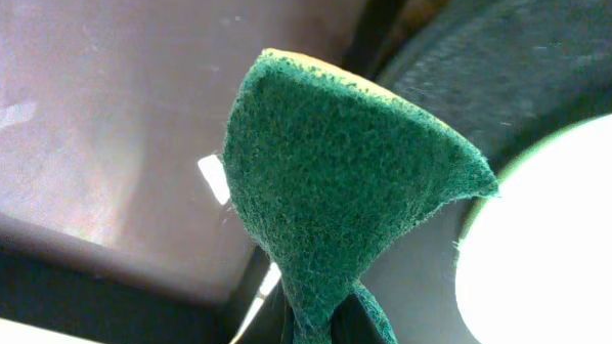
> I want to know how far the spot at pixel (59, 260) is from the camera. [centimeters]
Its depth is about 20.8 cm.
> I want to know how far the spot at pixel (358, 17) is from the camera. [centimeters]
Its depth is about 16.2 cm.
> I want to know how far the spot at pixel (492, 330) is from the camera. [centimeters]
Its depth is about 23.9 cm.
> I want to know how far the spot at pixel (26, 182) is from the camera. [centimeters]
Its depth is about 18.7 cm.
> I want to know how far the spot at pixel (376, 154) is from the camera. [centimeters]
Its depth is about 6.8 cm.
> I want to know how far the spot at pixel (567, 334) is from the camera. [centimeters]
Its depth is about 24.2 cm.
